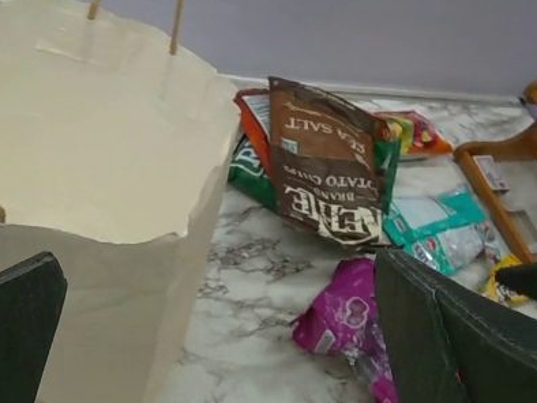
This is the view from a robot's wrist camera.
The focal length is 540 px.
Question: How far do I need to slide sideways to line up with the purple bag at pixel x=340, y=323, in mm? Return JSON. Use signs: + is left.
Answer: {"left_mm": -106}

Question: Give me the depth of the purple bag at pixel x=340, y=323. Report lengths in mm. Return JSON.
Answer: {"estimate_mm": 542}

